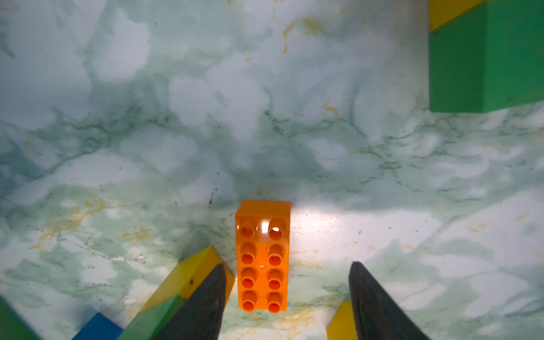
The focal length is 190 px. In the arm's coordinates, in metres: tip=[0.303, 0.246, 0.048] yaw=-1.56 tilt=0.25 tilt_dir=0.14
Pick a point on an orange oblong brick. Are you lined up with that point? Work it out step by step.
Orange oblong brick: at (263, 217)
Going straight down, the gripper lands at: (284, 255)
Gap right in the image ≈ -0.012 m
Gap up in the image ≈ 0.021 m
Image right, in the arm's axes = (cos(yaw), sin(yaw)) = (cos(-1.56), sin(-1.56)) = (0.011, -1.000)
Image up, in the arm's axes = (-sin(yaw), cos(yaw)) = (1.000, 0.011)
Move = gap right × image right + gap up × image up = -0.012 × (0.011, -1.000) + 0.021 × (1.000, 0.011) = (0.021, 0.012) m
Goal = tip + move = (0.303, 0.246) + (0.021, 0.012) = (0.324, 0.258) m
Distance to move = √(0.021² + 0.012²) = 0.024 m
Lined up (within 0.02 m)? 0.024 ≥ 0.02, so no
